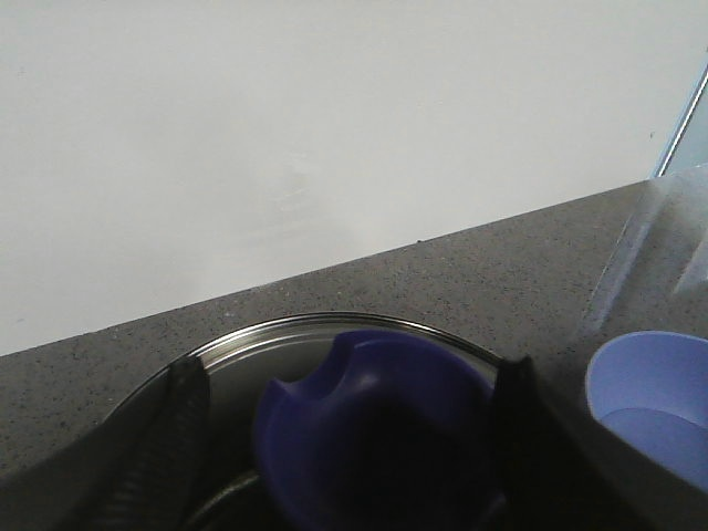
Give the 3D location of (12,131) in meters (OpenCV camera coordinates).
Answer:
(-0.182, -0.060, 0.293)

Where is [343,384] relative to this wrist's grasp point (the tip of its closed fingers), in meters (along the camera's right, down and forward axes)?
(-0.002, 0.003, 0.021)

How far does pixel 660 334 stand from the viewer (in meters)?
0.35

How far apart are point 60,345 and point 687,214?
0.64 m

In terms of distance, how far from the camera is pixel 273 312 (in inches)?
16.73

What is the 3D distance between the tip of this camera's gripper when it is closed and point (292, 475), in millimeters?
21

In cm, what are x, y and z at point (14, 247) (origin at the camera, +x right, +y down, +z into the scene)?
(-20.3, 0.2, 32.9)

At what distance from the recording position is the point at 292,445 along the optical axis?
12.3 cm

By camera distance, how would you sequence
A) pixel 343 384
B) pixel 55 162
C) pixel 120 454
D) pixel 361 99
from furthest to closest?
pixel 361 99, pixel 55 162, pixel 343 384, pixel 120 454

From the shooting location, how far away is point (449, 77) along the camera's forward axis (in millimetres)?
428

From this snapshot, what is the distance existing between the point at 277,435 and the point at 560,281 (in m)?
0.43

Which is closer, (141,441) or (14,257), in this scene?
(141,441)

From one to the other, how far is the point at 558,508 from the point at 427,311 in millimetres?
366

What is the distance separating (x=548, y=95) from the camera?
500mm

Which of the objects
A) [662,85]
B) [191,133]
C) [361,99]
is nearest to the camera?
[191,133]

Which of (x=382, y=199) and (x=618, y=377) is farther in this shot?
(x=382, y=199)

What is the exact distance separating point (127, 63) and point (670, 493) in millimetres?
315

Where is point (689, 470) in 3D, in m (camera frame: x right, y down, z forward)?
(0.207, 0.140, 0.340)

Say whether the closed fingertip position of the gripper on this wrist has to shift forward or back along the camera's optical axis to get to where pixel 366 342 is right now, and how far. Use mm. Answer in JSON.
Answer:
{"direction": "forward", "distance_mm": 28}

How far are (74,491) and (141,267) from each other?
1.108 feet

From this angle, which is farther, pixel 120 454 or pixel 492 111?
pixel 492 111

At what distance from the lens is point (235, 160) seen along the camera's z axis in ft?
1.22

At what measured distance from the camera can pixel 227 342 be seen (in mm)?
198

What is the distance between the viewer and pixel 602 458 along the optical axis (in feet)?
0.26

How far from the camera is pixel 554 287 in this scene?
1.623 feet

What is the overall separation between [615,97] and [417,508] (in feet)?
1.78

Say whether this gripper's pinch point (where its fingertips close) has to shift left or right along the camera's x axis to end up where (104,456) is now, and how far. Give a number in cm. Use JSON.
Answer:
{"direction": "left", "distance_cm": 3.3}
